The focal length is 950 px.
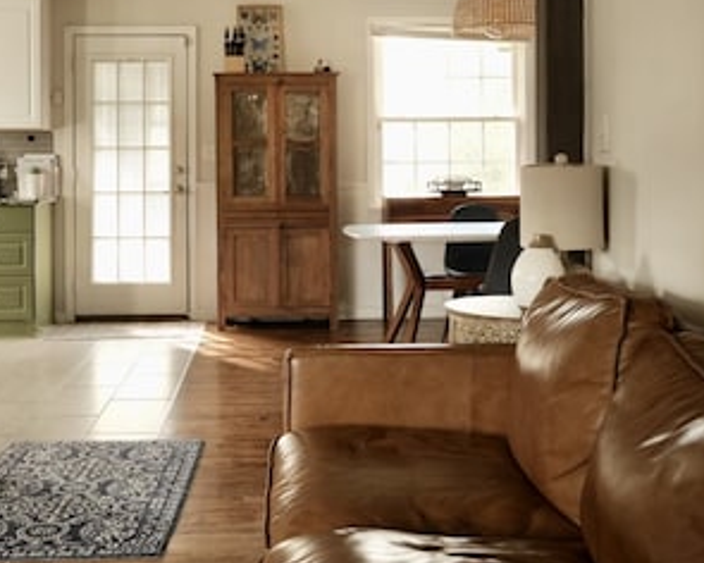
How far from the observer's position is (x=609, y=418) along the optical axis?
1712 millimetres

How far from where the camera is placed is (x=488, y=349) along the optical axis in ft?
8.33

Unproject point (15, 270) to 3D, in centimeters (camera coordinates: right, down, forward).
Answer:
(-230, -8, 644)

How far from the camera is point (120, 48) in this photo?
669cm

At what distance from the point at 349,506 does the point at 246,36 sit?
5303mm

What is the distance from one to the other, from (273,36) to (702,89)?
489cm

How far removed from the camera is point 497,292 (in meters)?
4.34

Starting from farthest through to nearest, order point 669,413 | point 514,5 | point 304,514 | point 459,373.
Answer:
1. point 514,5
2. point 459,373
3. point 304,514
4. point 669,413

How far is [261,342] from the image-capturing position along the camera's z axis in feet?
20.0

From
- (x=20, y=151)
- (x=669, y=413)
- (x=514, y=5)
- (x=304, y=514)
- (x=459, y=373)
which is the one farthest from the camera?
(x=20, y=151)

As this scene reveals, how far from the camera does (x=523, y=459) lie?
216 centimetres

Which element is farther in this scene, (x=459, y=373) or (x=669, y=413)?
(x=459, y=373)

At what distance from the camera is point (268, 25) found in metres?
6.68

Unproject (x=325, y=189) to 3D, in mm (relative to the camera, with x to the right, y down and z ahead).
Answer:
(-181, -636, 6451)

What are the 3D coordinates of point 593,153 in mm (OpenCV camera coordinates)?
(766, -409, 3004)

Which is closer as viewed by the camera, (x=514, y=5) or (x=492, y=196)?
(x=514, y=5)

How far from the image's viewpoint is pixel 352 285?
22.8ft

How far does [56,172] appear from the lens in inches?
264

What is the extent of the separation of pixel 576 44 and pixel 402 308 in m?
2.71

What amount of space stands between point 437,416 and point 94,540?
1.16 metres

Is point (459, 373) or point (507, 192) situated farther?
point (507, 192)

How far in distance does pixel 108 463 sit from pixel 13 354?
2413 mm

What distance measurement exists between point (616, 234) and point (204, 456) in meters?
1.84
